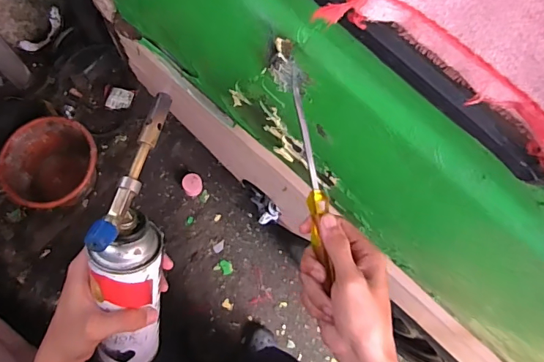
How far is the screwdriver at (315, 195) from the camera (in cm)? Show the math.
Edges: (296, 68), (328, 293)
Physical size across the view ≈ 21.5 cm
Size in the image = √((328 - 296)² + (293 - 68)²) = 227 px
Focal length ≈ 450 px
Distance from the camera = focal length · physical size / size in the image = 450 · 21.5 / 227 = 42.6 cm
